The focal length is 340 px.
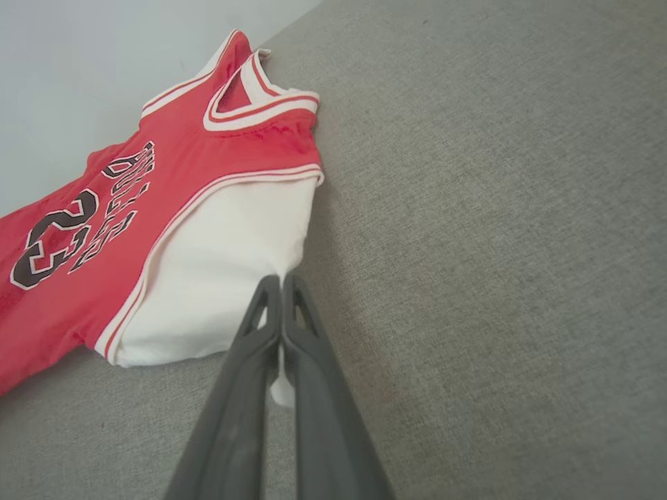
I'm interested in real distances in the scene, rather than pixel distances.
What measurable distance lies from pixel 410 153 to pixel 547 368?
107mm

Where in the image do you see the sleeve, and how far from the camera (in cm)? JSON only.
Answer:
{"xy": [225, 277], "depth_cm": 14.6}

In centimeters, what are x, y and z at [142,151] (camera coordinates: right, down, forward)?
(-16.9, -8.8, 28.5)

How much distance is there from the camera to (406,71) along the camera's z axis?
0.20 meters

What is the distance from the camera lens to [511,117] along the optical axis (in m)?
0.16

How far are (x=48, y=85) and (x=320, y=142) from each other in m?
0.53

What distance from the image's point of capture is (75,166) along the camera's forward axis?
55.5cm

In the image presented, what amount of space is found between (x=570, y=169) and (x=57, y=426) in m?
0.31

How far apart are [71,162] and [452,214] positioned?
2.189 ft

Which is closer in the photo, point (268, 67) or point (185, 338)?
point (185, 338)

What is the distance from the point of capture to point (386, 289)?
149 millimetres

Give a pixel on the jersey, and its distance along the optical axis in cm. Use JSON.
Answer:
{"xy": [79, 256], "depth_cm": 23.3}

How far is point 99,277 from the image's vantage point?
0.20 m

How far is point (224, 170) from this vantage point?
0.19 m

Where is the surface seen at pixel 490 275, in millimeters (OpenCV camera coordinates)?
(58, 10, 135)

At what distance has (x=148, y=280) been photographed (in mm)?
166

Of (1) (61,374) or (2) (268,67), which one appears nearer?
(1) (61,374)

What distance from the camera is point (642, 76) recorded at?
14.4 cm

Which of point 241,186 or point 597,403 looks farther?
point 241,186
